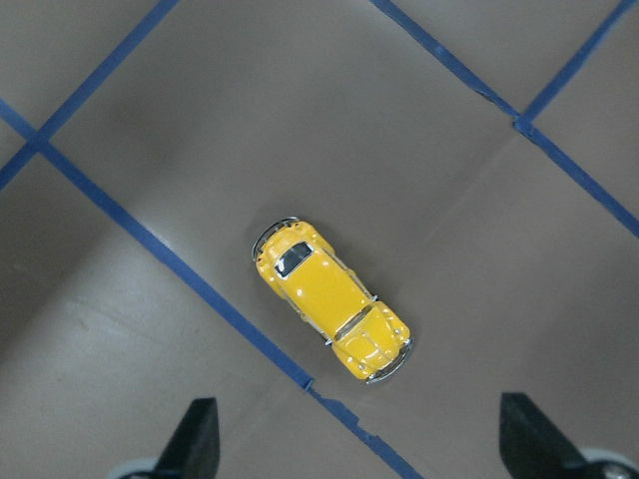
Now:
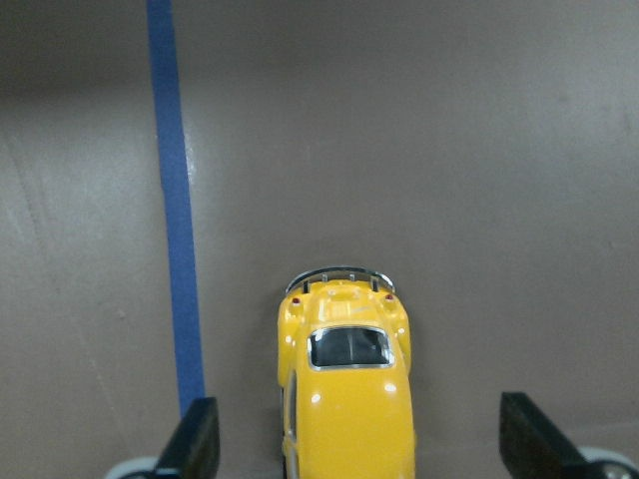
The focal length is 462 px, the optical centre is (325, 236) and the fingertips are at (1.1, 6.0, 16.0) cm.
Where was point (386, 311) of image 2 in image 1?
[300, 232]
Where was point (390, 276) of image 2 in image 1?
[293, 214]
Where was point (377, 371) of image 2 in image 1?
[313, 258]
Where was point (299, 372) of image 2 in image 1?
[284, 287]
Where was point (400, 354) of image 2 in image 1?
[319, 244]
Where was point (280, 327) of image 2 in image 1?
[263, 277]
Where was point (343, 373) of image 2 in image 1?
[300, 269]
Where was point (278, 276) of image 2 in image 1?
[246, 257]
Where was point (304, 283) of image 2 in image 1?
[258, 249]
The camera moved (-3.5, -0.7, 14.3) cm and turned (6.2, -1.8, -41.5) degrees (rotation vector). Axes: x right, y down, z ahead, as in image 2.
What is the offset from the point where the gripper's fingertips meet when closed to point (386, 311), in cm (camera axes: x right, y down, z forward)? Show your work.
Match in image 1: (300, 232)
Lens distortion: small
Corrected for the turn = (300, 232) rotated by (-6.2, 1.8, 41.5) degrees = (305, 267)
Shift in x = 305 − 386 = -81 px
Pixels from centre = 305 − 325 = -20 px
Depth = (focal length × move right − pixels from centre × move ahead) / shift = (462 × (-3.5) − (-20) × 14.3) / (-81) = (-1617 − (-286)) / (-81) = -1331 / (-81) = 16.4 cm
Right of the camera = (x − centre x) × depth / focal length = (386 − 325) × 16.4 / 462 = 2.2 cm
Down from the camera = (y − centre y) × depth / focal length = (311 − 236) × 16.4 / 462 = 2.7 cm
From the fingertips = (right, down, depth) − fingertips = (2.2, 2.7, 16.4) − (1.1, 6.0, 16.0) = (1.1, -3.3, 0.4) cm
Between the fingers? no
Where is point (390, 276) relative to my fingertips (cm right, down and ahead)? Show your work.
Match in image 1: (293, 214)
Lens distortion: small
Corrected for the turn = (293, 214) rotated by (-6.2, 1.8, 41.5) degrees = (312, 249)
Shift in x = 312 − 390 = -78 px
Pixels from centre = 312 − 325 = -13 px
Depth = (focal length × move right − pixels from centre × move ahead) / shift = (462 × (-3.5) − (-13) × 14.3) / (-78) = (-1617 − (-185.9)) / (-78) = -1431.1 / (-78) = 18.3 cm
Right of the camera = (x − centre x) × depth / focal length = (390 − 325) × 18.3 / 462 = 2.6 cm
Down from the camera = (y − centre y) × depth / focal length = (276 − 236) × 18.3 / 462 = 1.6 cm
From the fingertips = (right, down, depth) − fingertips = (2.6, 1.6, 18.3) − (1.1, 6.0, 16.0) = (1.5, -4.4, 2.3) cm
Between the fingers? no
